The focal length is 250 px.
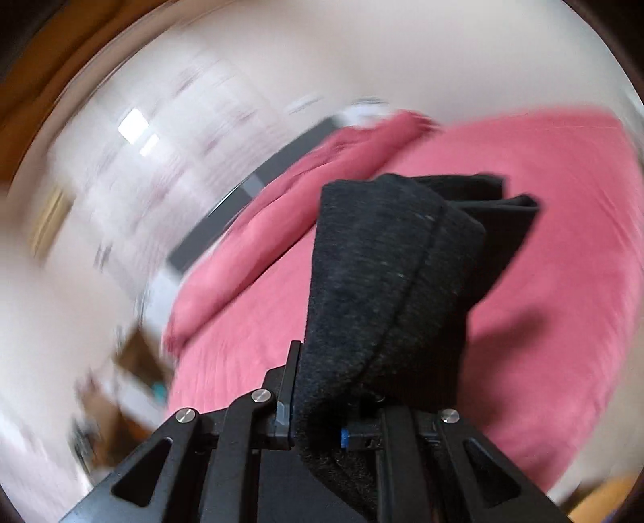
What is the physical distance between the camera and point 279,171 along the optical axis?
175.4 cm

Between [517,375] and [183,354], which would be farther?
[183,354]

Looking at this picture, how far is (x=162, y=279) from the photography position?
5.729ft

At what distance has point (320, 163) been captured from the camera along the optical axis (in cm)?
105.3

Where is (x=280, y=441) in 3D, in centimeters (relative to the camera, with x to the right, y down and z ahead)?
(-1.1, 5.1, 6.6)

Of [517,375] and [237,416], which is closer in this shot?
[237,416]

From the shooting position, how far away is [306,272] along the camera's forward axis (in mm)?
699

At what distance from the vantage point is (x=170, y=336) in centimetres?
98.1

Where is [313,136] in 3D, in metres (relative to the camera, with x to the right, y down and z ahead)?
(-0.017, -1.134, 1.733)

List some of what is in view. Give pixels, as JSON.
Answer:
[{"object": "bed", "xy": [564, 241]}, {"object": "pants", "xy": [386, 265]}]

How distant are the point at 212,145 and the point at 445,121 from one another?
1774 millimetres

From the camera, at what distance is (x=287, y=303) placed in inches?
25.14

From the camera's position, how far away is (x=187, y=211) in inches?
67.57

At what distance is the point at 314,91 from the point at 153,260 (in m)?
1.99

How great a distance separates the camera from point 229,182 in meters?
1.74

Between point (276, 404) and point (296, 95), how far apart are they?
2270 millimetres

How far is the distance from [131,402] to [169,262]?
3.764 feet

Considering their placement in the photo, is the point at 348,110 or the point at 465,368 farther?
the point at 348,110
